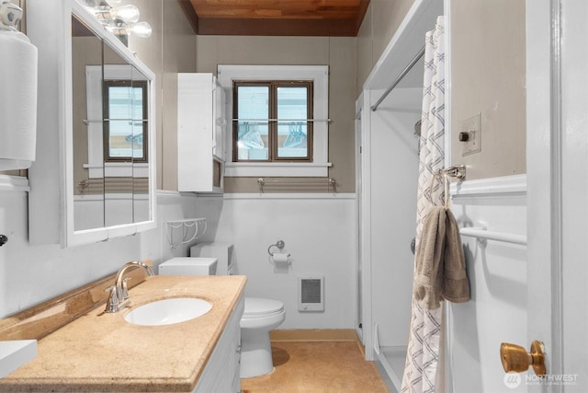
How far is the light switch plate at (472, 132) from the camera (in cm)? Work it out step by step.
Edges: (471, 117), (470, 154)
Physical span ≈ 11.7 cm
Span in the image = √((471 − 470)² + (154 − 117)²) = 37 px
Focal length ≈ 340 px
Depth = focal length × physical span / span in the image = 340 × 11.7 / 37 = 107.5 cm
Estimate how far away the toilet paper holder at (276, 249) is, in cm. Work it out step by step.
Edges: (267, 250), (285, 245)
Physical span ≈ 16.9 cm
Span in the image = √((285 − 267)² + (250 − 245)²) = 19 px
Depth = focal length × physical span / span in the image = 340 × 16.9 / 19 = 302.4 cm
